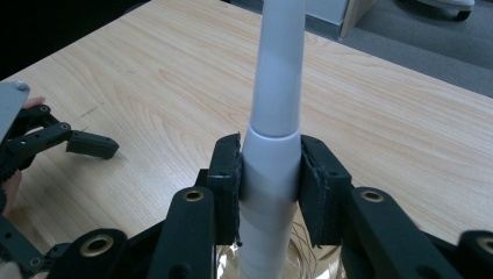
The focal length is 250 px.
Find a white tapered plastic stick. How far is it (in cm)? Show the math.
Position in the image: (271, 150)
Endpoints: (246, 138), (299, 140)
Size in the image = √((299 - 246)² + (140 - 138)²) = 53 px
True size ≈ 1.8 cm
Depth = focal length · true size / size in the image = 250 · 1.8 / 53 = 8.5 cm
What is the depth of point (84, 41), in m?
0.375
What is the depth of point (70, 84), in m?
0.320
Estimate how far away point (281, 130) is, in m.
0.082
